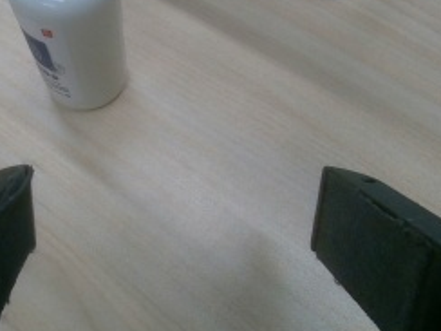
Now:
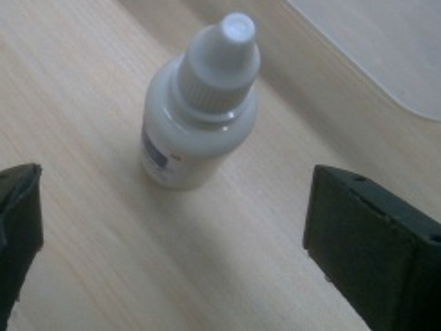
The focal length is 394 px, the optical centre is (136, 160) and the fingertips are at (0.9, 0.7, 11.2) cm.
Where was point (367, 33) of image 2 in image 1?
out of view
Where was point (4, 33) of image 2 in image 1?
out of view
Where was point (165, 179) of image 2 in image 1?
[68, 93]
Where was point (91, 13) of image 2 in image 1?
out of view
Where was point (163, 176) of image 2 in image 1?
[63, 87]
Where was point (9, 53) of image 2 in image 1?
out of view
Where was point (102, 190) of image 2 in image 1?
[14, 129]
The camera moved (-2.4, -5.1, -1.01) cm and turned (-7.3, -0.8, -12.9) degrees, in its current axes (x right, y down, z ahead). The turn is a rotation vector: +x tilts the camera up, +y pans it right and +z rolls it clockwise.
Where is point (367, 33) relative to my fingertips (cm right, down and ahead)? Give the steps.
Match in image 1: out of view, so can't triangulate
Depth by eye ≈ 17.1 cm
Right of the camera = (x − centre x) × depth ÷ focal length = (367 − 136) × 17.1 ÷ 394 = 10.0 cm
Down from the camera = (y − centre y) × depth ÷ focal length = (33 − 160) × 17.1 ÷ 394 = -5.5 cm
From the fingertips = (right, down, depth) − fingertips = (10.0, -5.5, 17.1) − (0.9, 0.7, 11.2) = (9.1, -6.2, 5.9) cm
If I closed now, would that point be between the fingertips? no
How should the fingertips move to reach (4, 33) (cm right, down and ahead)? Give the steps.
Match in image 1: out of view, so can't triangulate
Depth by eye ≈ 16.7 cm
Right of the camera = (x − centre x) × depth ÷ focal length = (4 − 136) × 16.7 ÷ 394 = -5.6 cm
Down from the camera = (y − centre y) × depth ÷ focal length = (33 − 160) × 16.7 ÷ 394 = -5.4 cm
From the fingertips = (right, down, depth) − fingertips = (-5.6, -5.4, 16.7) − (0.9, 0.7, 11.2) = (-6.5, -6.1, 5.5) cm
If I closed now, would that point be between the fingertips? no
